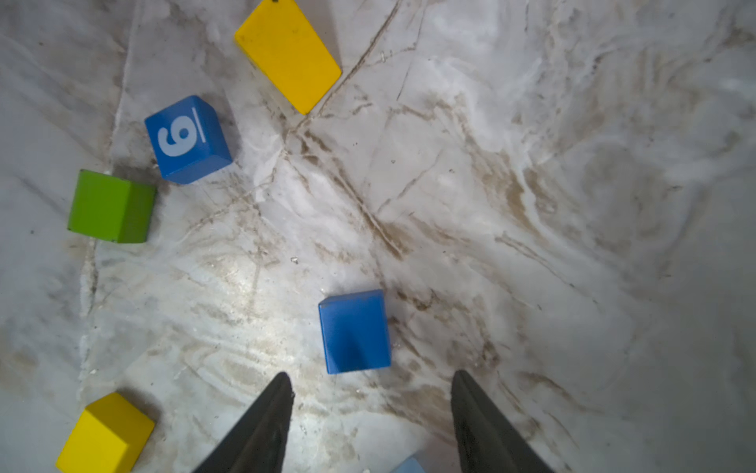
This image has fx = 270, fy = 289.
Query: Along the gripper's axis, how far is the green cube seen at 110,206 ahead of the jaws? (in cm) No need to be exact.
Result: 6 cm.
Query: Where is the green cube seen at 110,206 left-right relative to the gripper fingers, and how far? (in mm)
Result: 127 mm left.
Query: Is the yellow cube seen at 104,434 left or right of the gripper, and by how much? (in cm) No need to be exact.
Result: 13 cm left.
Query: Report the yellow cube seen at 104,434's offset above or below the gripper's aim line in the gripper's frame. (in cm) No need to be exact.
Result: 5 cm down.
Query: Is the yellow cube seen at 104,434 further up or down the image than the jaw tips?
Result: Down.
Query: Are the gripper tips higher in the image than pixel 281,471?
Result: Yes.
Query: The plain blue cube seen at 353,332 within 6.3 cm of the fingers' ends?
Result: Yes.
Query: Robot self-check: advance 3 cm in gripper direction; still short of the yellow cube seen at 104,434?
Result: No.
